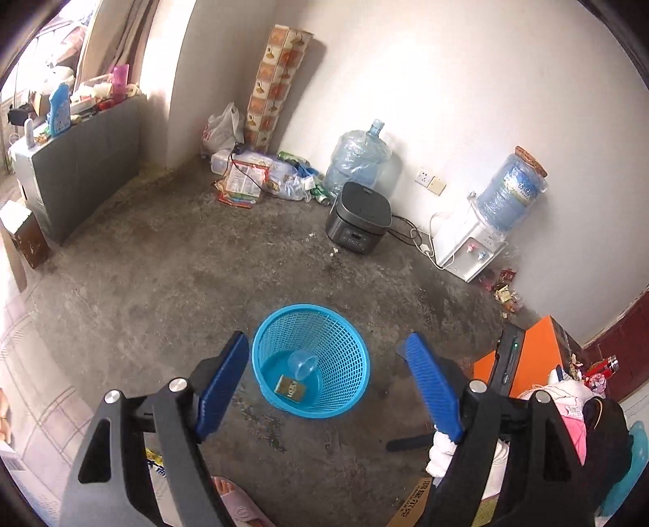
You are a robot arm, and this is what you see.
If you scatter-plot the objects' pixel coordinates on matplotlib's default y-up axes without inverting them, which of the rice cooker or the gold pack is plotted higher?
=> The gold pack
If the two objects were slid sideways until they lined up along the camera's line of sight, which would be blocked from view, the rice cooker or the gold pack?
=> The rice cooker
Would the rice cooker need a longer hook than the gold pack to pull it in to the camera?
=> Yes
